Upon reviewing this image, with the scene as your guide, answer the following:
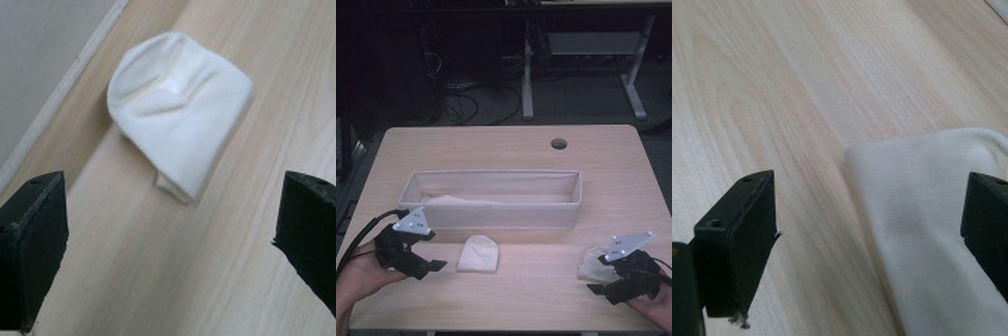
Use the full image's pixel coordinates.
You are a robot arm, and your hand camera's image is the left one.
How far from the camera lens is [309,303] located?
0.599ft

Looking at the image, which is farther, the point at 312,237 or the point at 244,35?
the point at 244,35

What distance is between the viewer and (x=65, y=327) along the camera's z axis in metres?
0.171

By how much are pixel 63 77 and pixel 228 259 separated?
15.1cm

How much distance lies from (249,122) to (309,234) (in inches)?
5.37

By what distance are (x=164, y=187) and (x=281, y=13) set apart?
15.9 centimetres

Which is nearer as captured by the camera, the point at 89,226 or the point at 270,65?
the point at 89,226

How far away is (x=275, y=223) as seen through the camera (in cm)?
19.5

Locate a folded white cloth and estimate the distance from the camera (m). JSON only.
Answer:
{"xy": [180, 109], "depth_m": 0.200}

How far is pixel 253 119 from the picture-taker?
216 millimetres

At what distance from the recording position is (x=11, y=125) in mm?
176

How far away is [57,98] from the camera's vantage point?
0.207 m

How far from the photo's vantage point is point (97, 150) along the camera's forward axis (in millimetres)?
203

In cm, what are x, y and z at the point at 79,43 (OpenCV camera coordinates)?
(-5.7, -8.0, 20.6)

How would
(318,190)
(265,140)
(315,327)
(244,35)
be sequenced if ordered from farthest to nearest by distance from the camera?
(244,35), (265,140), (315,327), (318,190)

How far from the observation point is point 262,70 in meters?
0.228

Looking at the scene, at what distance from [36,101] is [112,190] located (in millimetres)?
69

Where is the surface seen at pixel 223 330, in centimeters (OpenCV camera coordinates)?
(2.9, 8.7, 17.6)
